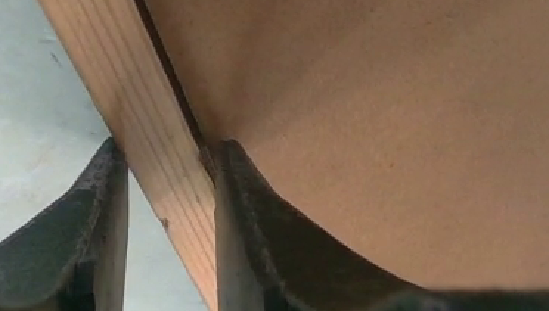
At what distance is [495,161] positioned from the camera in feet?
0.67

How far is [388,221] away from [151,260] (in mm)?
73

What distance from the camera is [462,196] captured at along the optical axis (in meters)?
0.21

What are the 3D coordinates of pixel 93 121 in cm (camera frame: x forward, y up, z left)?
(14.6, 0.8, 4.3)

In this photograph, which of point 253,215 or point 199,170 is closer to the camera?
point 253,215

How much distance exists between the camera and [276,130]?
0.16 meters

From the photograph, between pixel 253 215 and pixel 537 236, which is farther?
pixel 537 236

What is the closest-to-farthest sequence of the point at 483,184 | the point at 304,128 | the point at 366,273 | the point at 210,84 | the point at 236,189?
the point at 366,273
the point at 236,189
the point at 210,84
the point at 304,128
the point at 483,184

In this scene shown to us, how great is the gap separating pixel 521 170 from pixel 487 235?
29mm

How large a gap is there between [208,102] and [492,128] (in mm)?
89

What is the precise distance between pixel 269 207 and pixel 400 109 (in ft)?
0.26

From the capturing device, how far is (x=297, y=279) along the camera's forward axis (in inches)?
3.00

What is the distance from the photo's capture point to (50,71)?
133mm

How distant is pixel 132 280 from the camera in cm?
18.8

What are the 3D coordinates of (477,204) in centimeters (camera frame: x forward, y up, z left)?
(21.5, -1.5, -6.3)

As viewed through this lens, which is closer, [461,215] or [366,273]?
[366,273]

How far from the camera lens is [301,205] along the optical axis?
0.18 m

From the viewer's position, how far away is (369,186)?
0.19m

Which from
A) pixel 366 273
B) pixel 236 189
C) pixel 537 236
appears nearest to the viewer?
pixel 366 273

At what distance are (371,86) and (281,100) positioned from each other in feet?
0.08

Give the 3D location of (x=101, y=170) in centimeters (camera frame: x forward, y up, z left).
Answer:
(11.7, -0.3, 3.3)

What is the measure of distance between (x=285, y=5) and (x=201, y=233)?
0.06 m

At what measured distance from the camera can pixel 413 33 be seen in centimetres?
15.6
